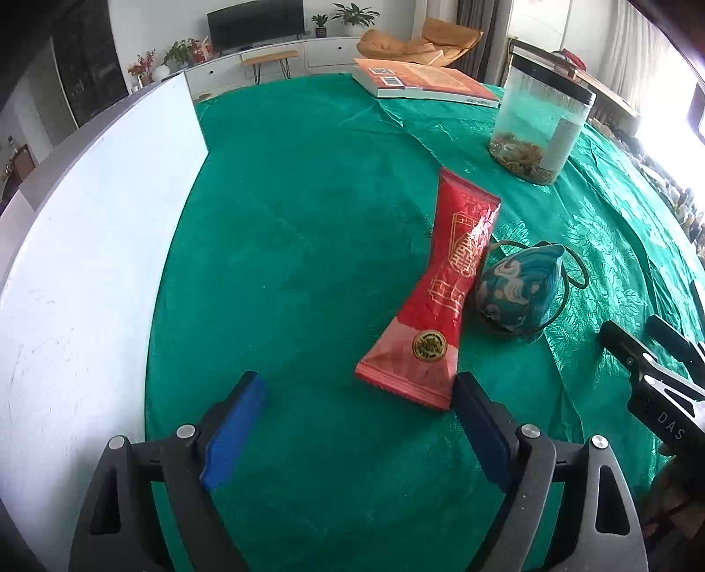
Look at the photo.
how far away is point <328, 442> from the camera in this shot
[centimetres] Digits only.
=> 10.7
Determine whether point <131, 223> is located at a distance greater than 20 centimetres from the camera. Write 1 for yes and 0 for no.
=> 0
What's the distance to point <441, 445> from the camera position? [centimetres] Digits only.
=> 10.6
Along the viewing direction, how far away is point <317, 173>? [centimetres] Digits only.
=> 19.4
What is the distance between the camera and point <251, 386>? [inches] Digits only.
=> 4.0
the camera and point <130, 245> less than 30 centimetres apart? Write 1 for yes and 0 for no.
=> 1
